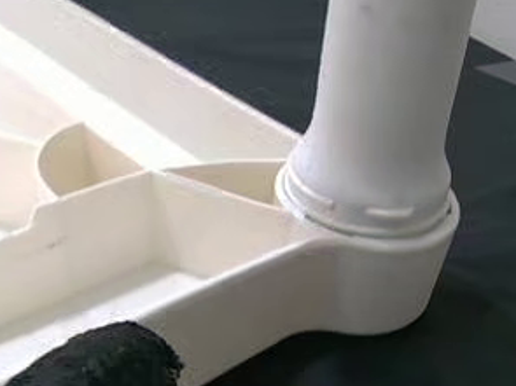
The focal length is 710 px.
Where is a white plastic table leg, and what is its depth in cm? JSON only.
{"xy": [366, 170], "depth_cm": 20.1}
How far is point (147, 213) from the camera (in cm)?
19.6
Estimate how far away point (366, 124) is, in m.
0.199
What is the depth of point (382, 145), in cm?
20.0
